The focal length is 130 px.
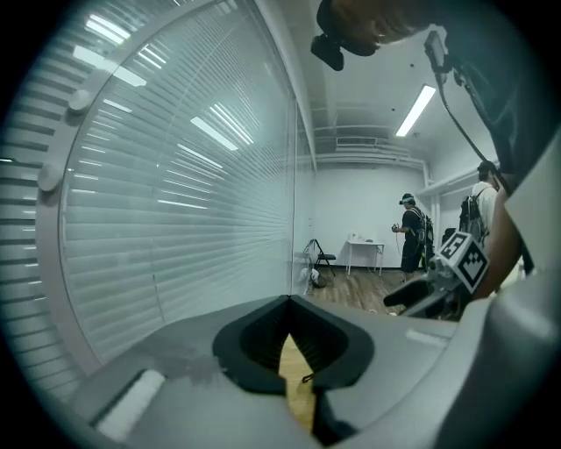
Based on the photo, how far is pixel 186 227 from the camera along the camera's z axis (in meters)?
0.25

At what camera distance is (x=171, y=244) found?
0.22 m

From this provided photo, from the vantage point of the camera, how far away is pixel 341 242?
3.34 meters

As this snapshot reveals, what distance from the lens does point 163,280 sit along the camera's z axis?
0.654 ft

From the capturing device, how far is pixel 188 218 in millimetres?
257

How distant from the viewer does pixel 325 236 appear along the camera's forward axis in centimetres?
344.7

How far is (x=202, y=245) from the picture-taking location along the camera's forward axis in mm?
296
